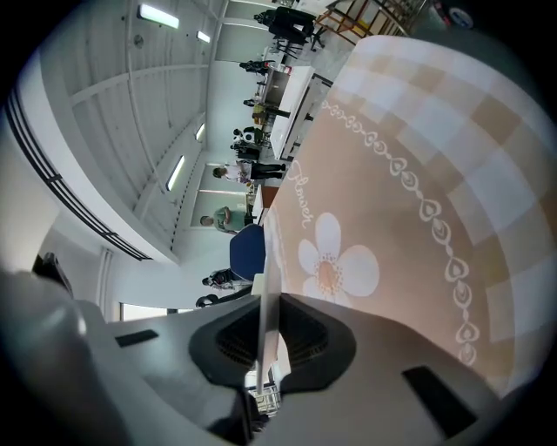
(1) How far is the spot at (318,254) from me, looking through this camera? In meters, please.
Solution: 0.204 m
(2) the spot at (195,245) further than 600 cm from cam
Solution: no
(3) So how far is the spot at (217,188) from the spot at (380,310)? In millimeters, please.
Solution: 5008 mm
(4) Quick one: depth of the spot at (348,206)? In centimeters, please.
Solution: 14.8 cm
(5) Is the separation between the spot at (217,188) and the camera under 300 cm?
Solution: no
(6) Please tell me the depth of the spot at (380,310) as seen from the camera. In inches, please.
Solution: 3.7 in
